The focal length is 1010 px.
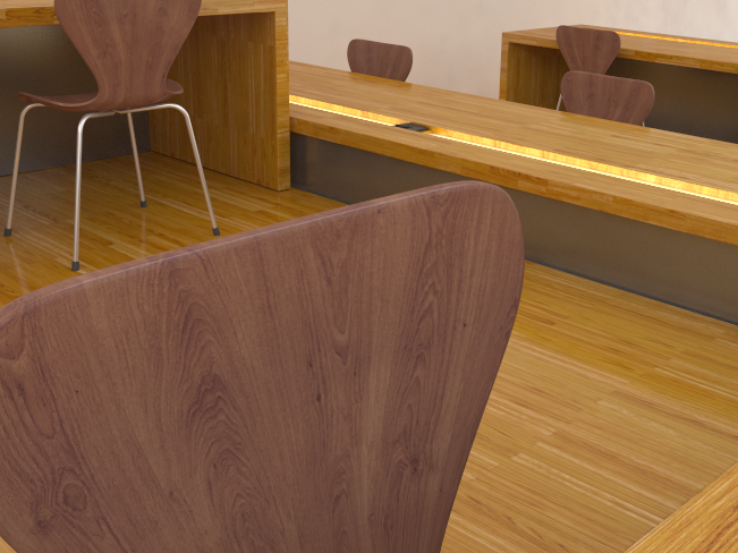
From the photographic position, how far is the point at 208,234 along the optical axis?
2780 millimetres

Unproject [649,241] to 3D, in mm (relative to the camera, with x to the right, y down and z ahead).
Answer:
(657, -80, 2317)

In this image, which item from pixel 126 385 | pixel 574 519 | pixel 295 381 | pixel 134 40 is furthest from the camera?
pixel 134 40

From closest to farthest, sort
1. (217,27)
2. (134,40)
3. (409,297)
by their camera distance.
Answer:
(409,297)
(134,40)
(217,27)

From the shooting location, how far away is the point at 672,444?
1708 mm

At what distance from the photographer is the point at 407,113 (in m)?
3.23

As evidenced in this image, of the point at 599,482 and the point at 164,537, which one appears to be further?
the point at 599,482

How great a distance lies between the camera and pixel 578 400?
1.86 meters

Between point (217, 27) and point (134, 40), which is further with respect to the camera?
point (217, 27)

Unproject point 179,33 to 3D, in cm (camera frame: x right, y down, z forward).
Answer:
(-48, -61, 254)

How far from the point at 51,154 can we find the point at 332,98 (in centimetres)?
95

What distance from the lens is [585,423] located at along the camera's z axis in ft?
5.84

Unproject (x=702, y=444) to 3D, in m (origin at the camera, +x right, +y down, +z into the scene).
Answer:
(0.57, 0.29, 1.71)

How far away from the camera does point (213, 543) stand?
0.56 metres

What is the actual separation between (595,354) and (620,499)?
1.76 ft

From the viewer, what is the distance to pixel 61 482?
49 centimetres

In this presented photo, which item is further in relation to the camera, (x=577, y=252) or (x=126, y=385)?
(x=577, y=252)

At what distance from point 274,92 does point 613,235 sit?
1208mm

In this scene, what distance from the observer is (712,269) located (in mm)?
2211

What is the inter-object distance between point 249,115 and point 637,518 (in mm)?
2053

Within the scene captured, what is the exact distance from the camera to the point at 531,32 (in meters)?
5.47

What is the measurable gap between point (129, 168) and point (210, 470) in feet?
9.87

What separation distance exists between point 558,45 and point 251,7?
257cm
